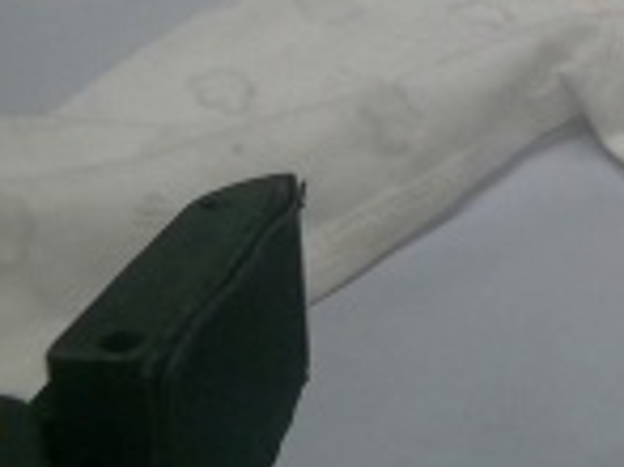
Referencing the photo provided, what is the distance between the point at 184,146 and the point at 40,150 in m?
0.031

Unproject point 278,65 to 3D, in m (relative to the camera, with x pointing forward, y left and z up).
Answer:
(0.224, 0.007, 0.040)

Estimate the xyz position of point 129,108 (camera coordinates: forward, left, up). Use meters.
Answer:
(0.219, 0.040, 0.029)

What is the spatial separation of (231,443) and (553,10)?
0.177 m

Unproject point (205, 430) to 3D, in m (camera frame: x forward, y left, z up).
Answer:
(0.076, 0.008, -0.015)

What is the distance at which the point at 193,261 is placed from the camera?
8.4cm

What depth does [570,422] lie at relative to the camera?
148 mm

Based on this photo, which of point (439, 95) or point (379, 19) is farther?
point (379, 19)

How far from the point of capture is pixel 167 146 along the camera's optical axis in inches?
7.61

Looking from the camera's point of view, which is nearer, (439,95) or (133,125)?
(439,95)

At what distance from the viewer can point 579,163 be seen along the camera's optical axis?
0.620 ft

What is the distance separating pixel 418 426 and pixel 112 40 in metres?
0.134

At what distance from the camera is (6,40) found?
0.244 meters

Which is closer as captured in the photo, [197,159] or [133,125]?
[197,159]

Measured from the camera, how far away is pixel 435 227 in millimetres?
183

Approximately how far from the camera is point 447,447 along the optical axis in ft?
0.489

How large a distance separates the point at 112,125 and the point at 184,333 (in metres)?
0.143

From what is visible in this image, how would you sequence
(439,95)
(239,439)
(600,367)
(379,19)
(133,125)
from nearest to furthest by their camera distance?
(239,439)
(600,367)
(439,95)
(133,125)
(379,19)

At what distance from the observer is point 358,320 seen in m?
0.169

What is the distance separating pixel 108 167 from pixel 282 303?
10.4cm

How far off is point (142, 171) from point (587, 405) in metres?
0.094

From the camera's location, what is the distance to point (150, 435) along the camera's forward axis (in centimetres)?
7.0

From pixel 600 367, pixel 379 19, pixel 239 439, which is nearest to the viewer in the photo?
pixel 239 439
